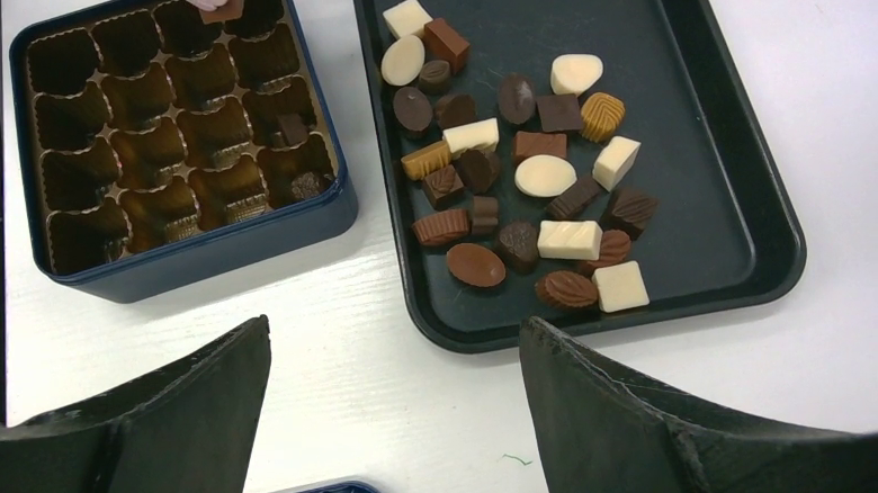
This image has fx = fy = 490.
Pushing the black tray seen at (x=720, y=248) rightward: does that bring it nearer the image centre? no
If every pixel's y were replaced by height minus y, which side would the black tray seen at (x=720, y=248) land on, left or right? right
